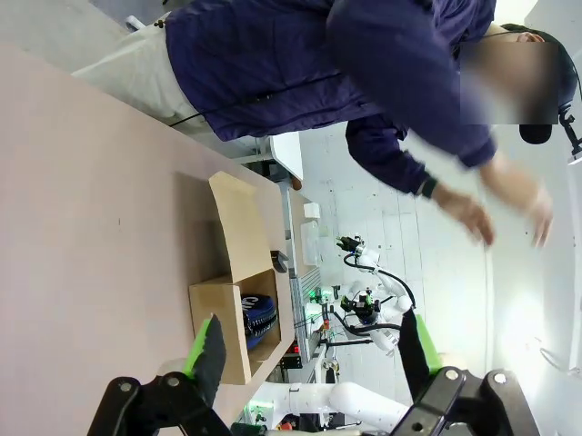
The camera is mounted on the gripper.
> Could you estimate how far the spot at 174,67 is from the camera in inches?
21.5 inches
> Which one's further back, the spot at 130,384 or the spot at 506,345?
The spot at 506,345
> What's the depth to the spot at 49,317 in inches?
10.4 inches
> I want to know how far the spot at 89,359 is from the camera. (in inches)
12.0 inches
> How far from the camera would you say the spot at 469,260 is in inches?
127.8 inches
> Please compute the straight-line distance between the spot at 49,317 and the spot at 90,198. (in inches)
6.0 inches
